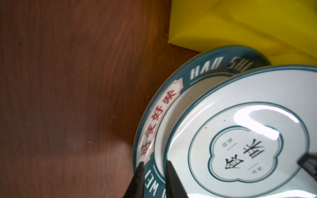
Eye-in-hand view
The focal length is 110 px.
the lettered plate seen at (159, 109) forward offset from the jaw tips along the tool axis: 0.031 metres
